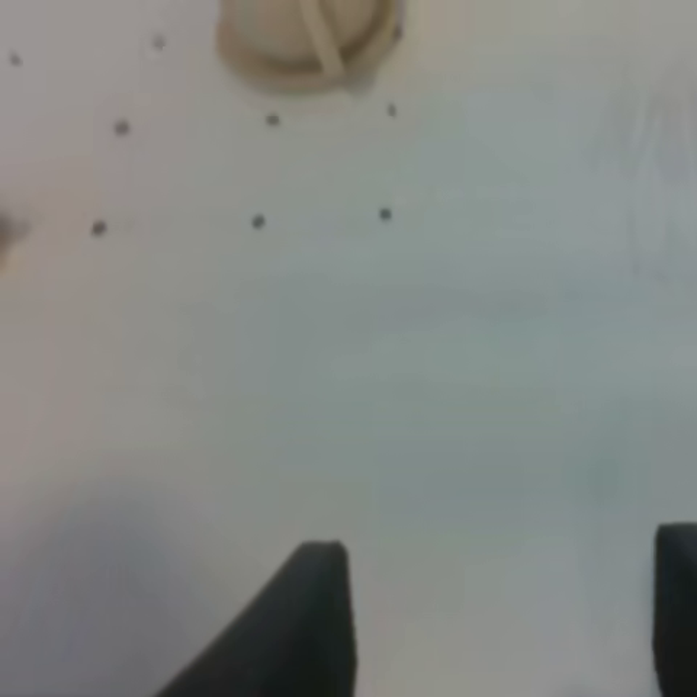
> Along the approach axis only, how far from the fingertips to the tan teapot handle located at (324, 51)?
0.433 m.
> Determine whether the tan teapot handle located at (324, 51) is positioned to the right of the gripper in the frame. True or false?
False.
